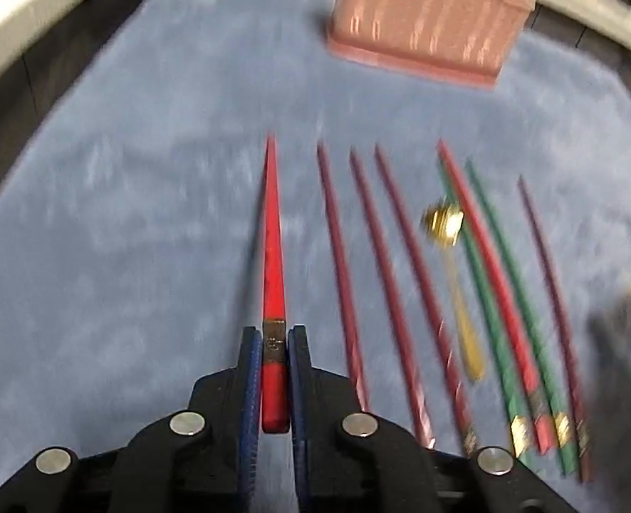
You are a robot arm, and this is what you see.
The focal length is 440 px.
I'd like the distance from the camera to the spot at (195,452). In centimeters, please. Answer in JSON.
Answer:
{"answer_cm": 6.8}
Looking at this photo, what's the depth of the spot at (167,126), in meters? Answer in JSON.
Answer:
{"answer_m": 0.290}
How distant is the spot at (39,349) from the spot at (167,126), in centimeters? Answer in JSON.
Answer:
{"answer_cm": 17.8}
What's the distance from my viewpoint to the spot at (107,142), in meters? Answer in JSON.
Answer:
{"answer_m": 0.273}
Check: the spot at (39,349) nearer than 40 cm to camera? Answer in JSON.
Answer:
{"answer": true}
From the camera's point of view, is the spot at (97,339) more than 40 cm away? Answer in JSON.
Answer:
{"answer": false}
